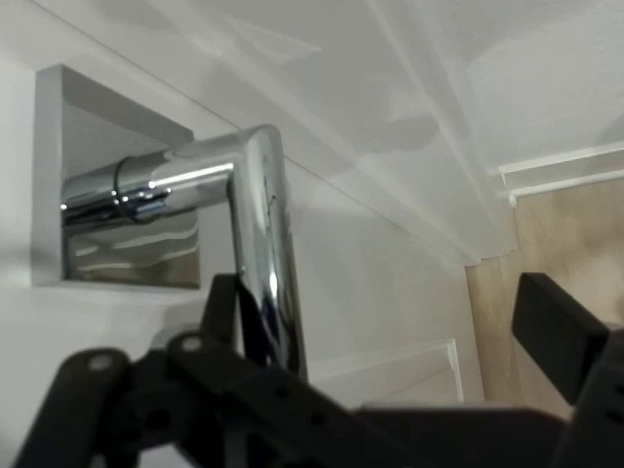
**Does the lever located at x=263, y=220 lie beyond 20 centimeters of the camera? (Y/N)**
N

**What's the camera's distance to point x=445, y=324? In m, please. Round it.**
0.75

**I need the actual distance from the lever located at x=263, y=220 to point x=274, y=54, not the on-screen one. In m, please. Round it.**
0.10

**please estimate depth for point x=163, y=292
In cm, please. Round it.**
20

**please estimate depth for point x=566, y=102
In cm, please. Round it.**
68

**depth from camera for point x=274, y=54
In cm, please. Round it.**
21

